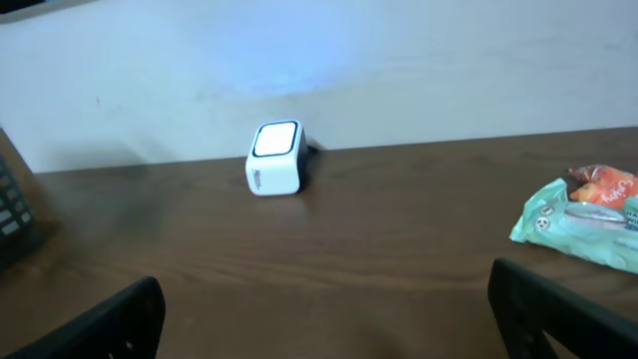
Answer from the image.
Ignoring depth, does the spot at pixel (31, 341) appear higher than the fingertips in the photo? no
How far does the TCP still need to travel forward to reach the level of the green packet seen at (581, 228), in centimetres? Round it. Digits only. 19
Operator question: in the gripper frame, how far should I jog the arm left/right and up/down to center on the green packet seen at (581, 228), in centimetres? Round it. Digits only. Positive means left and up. -25, -10
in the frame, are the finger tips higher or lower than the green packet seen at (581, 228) lower
